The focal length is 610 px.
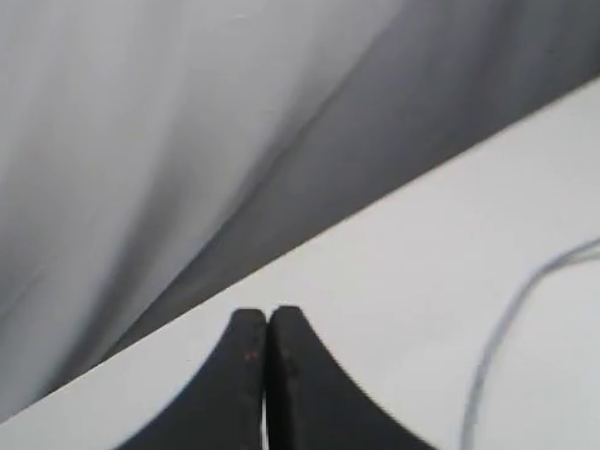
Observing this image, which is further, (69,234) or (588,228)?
(69,234)

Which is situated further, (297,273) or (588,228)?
(297,273)

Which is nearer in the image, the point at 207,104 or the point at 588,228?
the point at 588,228

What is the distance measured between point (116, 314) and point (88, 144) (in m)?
0.312

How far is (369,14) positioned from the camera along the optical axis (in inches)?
37.45

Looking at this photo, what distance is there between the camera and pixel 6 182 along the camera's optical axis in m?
0.837

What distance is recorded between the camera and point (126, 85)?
845mm

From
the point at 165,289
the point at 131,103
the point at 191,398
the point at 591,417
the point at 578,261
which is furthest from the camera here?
the point at 165,289

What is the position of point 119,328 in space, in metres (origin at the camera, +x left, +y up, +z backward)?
(0.310, -0.178, -1.036)

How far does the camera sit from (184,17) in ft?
2.745

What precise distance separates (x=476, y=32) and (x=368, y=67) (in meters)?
0.206

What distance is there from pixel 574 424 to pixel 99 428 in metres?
0.483

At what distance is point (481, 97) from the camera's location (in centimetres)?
111.6

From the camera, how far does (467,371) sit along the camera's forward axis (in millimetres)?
559

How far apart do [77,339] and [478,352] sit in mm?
683

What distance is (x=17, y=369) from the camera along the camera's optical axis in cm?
98.0

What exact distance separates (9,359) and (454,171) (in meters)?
0.746

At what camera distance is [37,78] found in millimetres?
794

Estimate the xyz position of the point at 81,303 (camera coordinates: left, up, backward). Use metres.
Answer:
(0.352, -0.126, -0.966)

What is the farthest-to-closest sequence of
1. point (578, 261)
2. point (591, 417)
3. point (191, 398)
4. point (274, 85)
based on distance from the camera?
point (274, 85) > point (578, 261) > point (591, 417) > point (191, 398)

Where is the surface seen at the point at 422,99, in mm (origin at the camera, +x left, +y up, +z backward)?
(-211, 218, -1067)

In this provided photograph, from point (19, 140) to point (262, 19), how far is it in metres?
0.385

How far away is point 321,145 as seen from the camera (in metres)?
1.025
